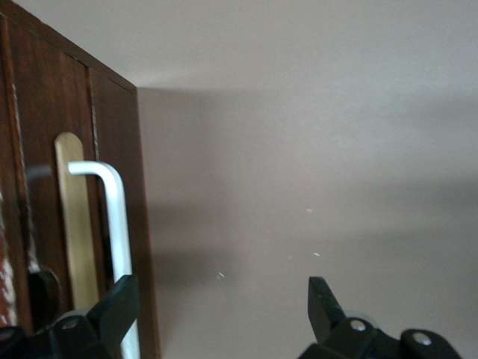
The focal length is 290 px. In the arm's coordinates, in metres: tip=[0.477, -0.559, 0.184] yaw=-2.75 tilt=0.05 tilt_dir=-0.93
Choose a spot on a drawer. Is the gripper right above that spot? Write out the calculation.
Drawer: pixel (45, 149)
Spot straight below the gripper: (235, 226)
Error right in the image: about -0.109 m
Error up in the image: about 0.084 m
Image right, in the arm's axes = (cos(yaw), sin(yaw)) = (cos(-2.75), sin(-2.75)) = (-0.924, -0.382)
Image up, in the arm's axes = (-sin(yaw), cos(yaw)) = (0.382, -0.924)
Move = error right * image right + error up * image up = -0.109 * (-0.924, -0.382) + 0.084 * (0.382, -0.924) = (0.133, -0.036) m
New position = tip + move = (0.477, -0.559) + (0.133, -0.036) = (0.610, -0.595) m
Length of the move = sqrt(0.133^2 + (-0.036)^2) = 0.138 m
Lined up (within 0.02 m)? 0.138 >= 0.02, so no
